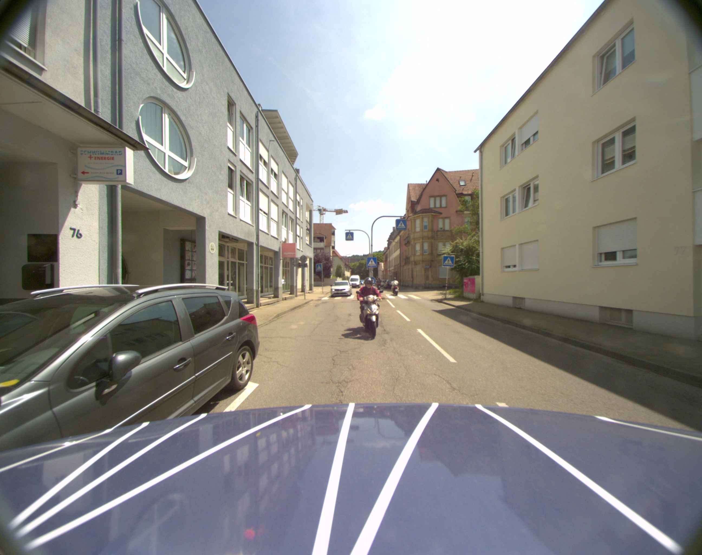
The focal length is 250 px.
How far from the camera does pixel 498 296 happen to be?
1360 cm

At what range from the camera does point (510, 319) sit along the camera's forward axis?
10024mm

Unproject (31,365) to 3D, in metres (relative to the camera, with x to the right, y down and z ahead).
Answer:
(-3.14, 0.83, 2.42)

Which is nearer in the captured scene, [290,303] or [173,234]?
[173,234]

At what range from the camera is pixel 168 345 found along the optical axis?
2.38m

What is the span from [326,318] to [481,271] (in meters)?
10.7

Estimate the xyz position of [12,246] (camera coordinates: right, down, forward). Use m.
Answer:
(-5.88, -0.58, 4.27)

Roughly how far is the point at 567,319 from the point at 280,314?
37.7 ft

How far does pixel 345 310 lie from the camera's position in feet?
43.6

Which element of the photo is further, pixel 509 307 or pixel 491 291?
pixel 491 291

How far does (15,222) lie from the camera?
4.25 m

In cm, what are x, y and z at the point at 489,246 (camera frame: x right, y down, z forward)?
(811, -201, 1461)

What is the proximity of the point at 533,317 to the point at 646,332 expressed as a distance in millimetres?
3926

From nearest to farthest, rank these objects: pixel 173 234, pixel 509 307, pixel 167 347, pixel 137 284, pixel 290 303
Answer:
pixel 167 347 < pixel 137 284 < pixel 173 234 < pixel 509 307 < pixel 290 303

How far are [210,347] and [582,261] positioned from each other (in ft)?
36.1

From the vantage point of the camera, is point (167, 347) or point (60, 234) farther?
point (60, 234)

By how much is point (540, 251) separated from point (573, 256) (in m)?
1.67

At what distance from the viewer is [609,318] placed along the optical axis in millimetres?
7712

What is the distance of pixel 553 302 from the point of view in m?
9.62

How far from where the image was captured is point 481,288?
1553cm

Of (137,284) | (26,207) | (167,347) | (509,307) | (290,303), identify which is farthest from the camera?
(290,303)

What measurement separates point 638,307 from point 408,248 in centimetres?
3739

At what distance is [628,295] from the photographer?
22.7ft
